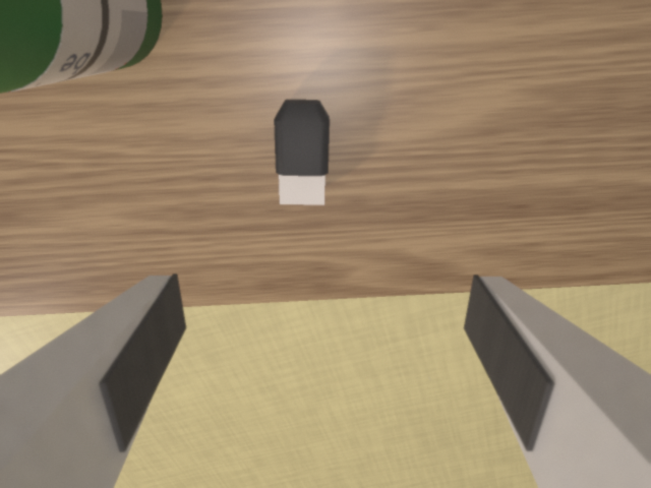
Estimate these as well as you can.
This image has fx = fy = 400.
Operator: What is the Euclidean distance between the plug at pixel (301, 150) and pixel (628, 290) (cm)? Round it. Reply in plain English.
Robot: The 3D distance between the plug at pixel (301, 150) and pixel (628, 290) comes to 18 cm.
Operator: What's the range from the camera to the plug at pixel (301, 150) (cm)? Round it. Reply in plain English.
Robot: In this image, the depth of the plug at pixel (301, 150) is roughly 15 cm.
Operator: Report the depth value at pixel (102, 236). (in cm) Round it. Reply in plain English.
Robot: The distance between the camera and pixel (102, 236) comes out to 19 cm.
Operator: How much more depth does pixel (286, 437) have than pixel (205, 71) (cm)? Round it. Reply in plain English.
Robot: The depth of pixel (286, 437) exceeds that of pixel (205, 71) by 10 cm.
